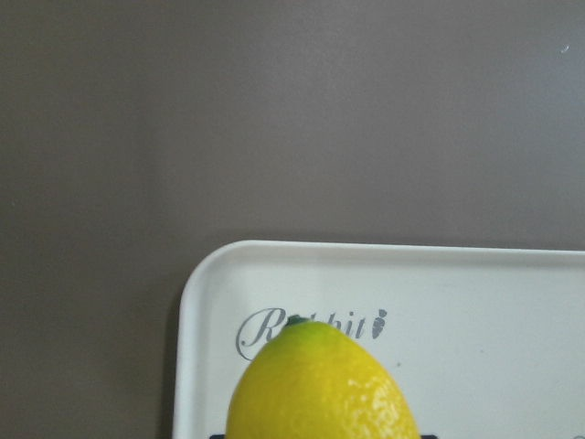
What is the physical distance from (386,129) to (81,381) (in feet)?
0.72

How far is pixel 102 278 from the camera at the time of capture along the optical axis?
0.21 meters

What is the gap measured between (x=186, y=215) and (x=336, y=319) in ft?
0.33

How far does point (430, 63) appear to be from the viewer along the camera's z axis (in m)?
0.29

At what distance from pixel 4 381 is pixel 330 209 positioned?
18.2 centimetres

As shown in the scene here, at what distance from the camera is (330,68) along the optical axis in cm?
26.3

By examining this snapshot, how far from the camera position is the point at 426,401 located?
249 mm

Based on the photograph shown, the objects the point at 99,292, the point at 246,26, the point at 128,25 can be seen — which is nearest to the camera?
the point at 99,292

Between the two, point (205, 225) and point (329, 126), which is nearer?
point (205, 225)

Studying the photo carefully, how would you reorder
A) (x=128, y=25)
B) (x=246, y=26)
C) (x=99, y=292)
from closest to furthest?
(x=99, y=292) < (x=128, y=25) < (x=246, y=26)

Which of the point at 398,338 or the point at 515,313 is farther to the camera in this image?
the point at 515,313

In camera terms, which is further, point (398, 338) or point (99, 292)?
point (398, 338)

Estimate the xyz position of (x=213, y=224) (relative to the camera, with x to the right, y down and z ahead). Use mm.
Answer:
(-43, 1, 229)

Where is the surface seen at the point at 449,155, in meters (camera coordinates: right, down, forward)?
(0.103, -0.044, 0.281)

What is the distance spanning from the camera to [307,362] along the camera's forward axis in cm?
14.5

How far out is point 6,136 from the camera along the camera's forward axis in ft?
0.67

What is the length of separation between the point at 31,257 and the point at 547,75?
0.36m

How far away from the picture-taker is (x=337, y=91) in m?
0.26

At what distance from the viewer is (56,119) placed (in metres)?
0.21

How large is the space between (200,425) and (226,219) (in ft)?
0.34

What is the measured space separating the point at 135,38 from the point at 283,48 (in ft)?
0.28

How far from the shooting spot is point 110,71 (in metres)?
0.22

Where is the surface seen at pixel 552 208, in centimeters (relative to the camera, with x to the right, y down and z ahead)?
(18.5, -0.9, 30.2)
